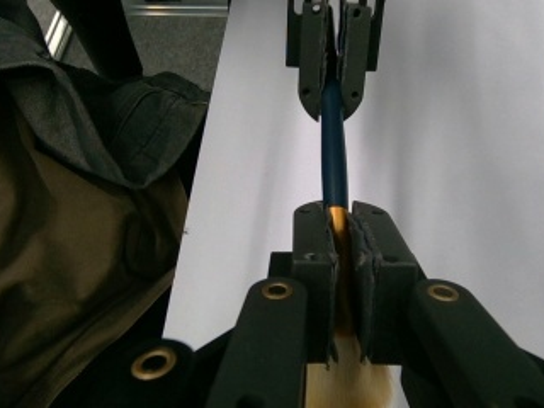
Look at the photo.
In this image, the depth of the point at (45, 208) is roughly 11.5in.
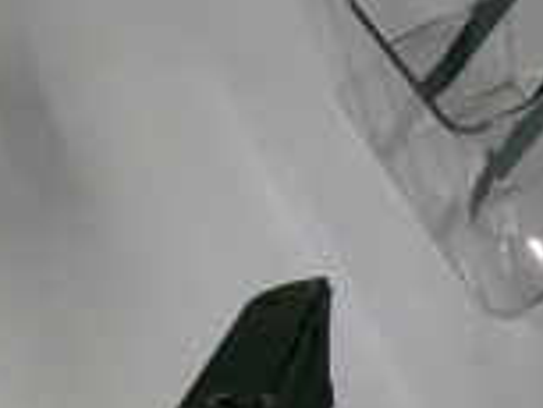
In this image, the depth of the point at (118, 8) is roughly 15.4in.
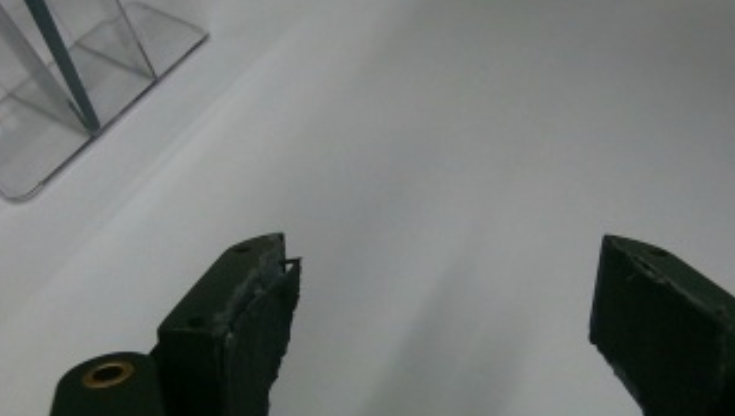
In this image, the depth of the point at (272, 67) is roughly 10.6in.
